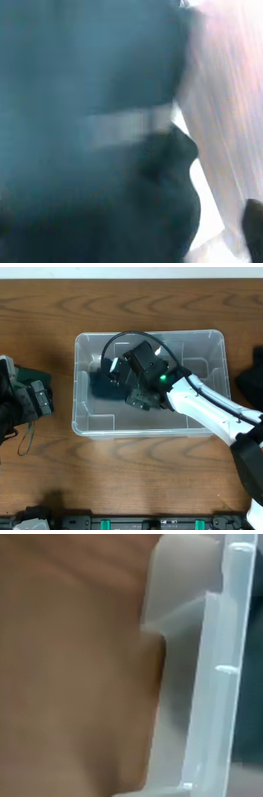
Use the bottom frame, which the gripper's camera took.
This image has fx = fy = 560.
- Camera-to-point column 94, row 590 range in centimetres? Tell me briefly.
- About 34.9cm from the camera.
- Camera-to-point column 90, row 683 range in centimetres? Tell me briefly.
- About 33.8cm from the camera.
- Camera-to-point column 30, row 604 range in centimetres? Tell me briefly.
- About 33.1cm from the camera.
